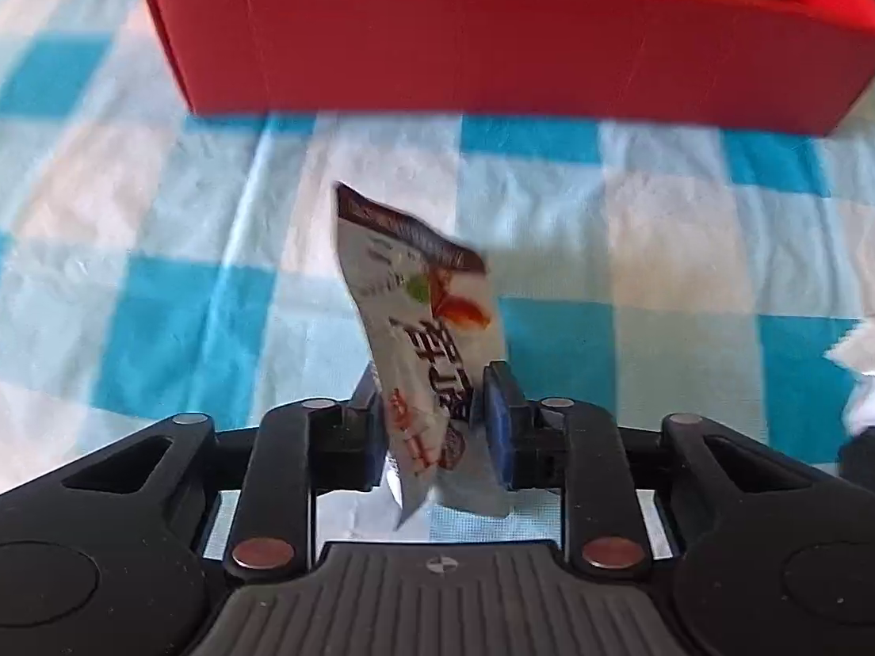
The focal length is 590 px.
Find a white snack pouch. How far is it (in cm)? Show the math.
Location: (418, 288)
Edges: (401, 212), (469, 510)
Size in the image = sqrt((469 - 401)^2 + (510 - 212)^2) = 306 px
Physical size: about 8.0 cm
Depth = focal length * physical size / size in the image = 590 * 8.0 / 306 = 15.4 cm
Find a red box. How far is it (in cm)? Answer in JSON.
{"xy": [255, 35], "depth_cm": 18.3}
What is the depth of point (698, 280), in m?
0.196
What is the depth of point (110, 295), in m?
0.178
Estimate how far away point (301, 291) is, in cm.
18.5
